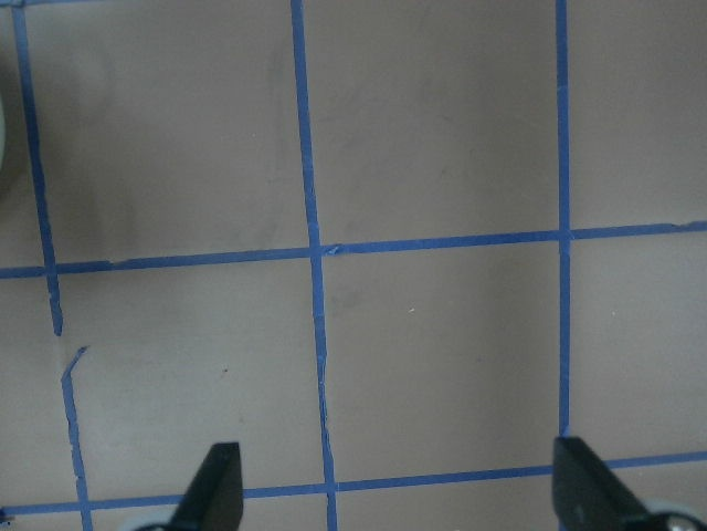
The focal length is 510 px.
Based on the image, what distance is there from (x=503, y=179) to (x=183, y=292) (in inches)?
12.41

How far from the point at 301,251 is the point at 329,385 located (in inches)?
5.25

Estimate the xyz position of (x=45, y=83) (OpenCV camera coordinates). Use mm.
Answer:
(-272, -161, 449)

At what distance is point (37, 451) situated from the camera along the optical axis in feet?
1.63

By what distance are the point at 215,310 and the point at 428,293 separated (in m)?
0.20

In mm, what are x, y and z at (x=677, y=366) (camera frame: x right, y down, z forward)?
(321, 99, 508)

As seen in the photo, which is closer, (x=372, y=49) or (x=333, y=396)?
(x=372, y=49)

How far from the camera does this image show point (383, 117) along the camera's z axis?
0.46 metres

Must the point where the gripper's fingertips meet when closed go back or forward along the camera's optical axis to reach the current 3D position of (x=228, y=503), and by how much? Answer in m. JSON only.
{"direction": "back", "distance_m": 0.029}

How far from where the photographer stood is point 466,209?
0.48 m

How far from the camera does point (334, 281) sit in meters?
0.48

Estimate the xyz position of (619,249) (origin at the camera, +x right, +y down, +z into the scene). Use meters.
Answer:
(0.252, -0.017, 0.489)

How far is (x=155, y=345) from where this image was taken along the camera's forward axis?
19.15 inches

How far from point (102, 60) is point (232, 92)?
11.6cm

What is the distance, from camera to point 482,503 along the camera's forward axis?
52.2 centimetres

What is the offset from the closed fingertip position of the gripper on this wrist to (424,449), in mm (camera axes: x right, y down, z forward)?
(57, 124, 351)

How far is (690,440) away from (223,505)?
21.95 inches

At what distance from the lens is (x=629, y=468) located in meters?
0.52

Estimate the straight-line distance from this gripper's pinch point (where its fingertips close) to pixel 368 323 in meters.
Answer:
0.33

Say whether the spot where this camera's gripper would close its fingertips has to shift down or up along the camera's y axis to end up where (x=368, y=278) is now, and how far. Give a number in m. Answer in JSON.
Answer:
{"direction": "up", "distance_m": 0.048}

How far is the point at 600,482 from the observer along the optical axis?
119mm

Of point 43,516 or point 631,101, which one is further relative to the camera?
point 43,516

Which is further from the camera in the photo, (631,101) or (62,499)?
(62,499)

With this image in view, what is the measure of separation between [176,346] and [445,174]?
301 millimetres

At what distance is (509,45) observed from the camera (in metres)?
0.46
